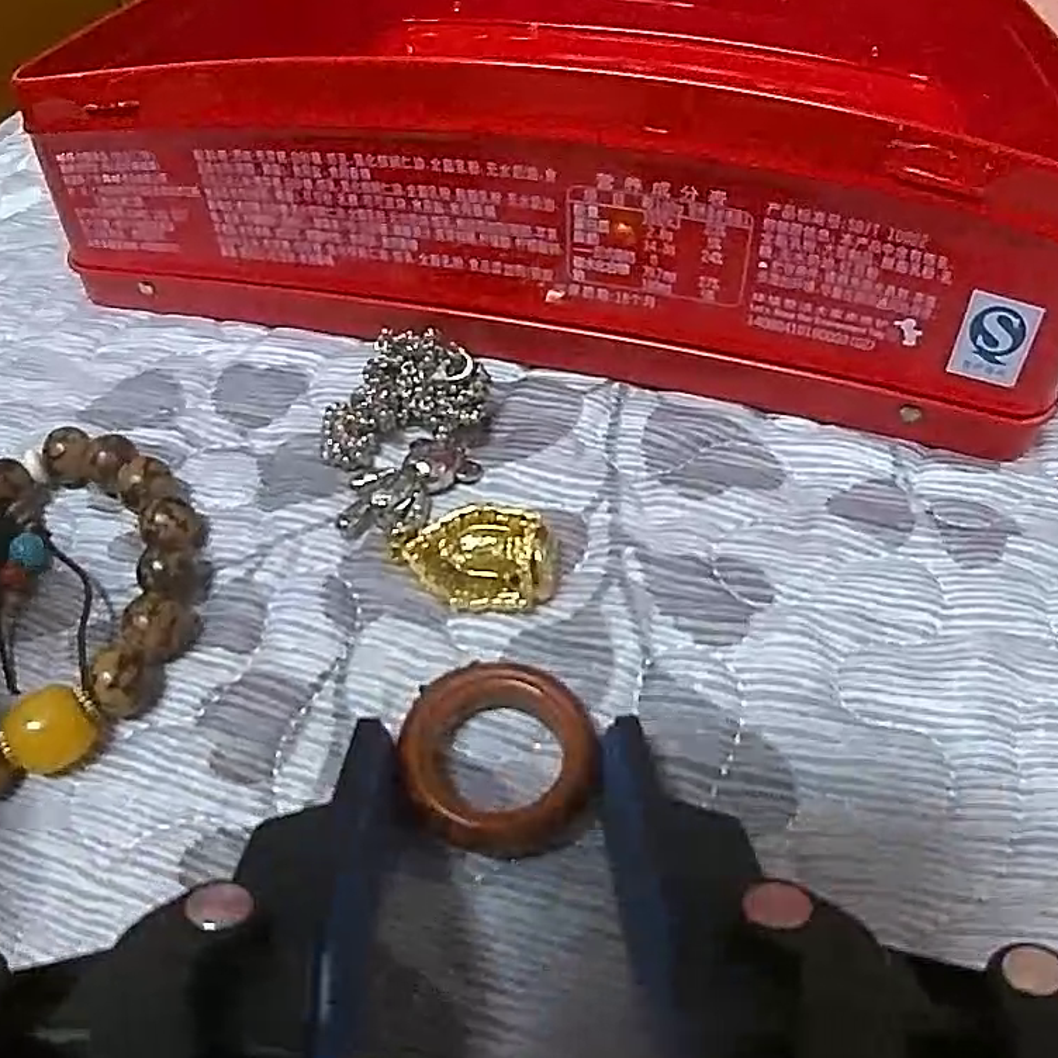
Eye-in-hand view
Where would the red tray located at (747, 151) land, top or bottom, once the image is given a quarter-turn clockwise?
bottom
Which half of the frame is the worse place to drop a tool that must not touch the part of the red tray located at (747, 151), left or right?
right
